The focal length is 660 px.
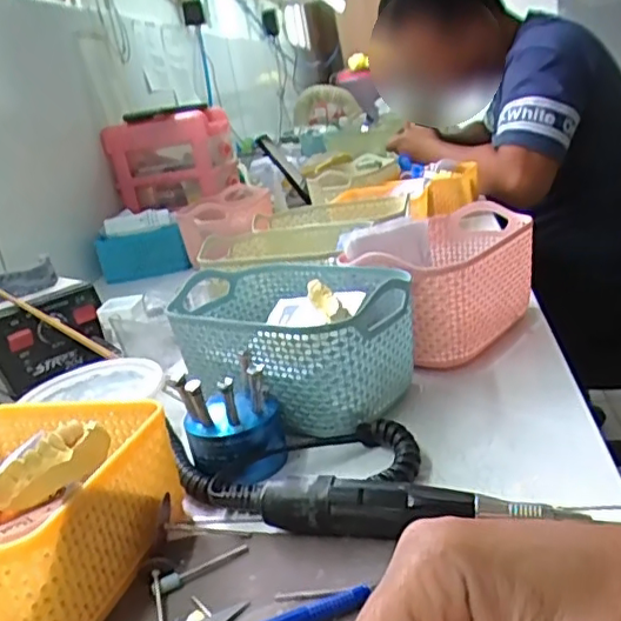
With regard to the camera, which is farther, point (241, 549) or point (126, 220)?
point (126, 220)

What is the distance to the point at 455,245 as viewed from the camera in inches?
25.07

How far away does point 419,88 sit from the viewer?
1.484m

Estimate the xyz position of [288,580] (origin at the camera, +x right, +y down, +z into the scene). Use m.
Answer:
(-0.010, 0.126, 0.309)

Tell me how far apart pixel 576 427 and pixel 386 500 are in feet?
0.482

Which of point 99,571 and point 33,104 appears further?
point 33,104

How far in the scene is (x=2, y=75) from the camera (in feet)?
3.544

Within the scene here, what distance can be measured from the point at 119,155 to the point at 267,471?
854 millimetres

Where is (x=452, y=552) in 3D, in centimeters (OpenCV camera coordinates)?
(3.8, 6.4, 17.5)

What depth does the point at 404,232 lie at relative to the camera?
1.928ft

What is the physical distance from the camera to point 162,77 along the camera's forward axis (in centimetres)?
146.4

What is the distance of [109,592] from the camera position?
12.00 inches

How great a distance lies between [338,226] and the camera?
2.218 ft

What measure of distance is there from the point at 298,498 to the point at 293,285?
234mm

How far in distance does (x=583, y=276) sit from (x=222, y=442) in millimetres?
999

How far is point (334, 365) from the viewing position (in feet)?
1.310

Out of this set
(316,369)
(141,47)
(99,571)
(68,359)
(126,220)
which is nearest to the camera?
(99,571)

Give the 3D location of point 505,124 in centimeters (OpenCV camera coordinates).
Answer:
(32.9, -31.5, 111.7)

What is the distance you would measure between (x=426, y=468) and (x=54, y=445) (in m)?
0.203

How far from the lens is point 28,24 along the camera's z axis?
41.97 inches

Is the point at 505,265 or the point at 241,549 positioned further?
the point at 505,265

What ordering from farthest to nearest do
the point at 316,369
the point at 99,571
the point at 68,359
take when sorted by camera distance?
the point at 68,359
the point at 316,369
the point at 99,571

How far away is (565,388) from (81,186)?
2.938 feet
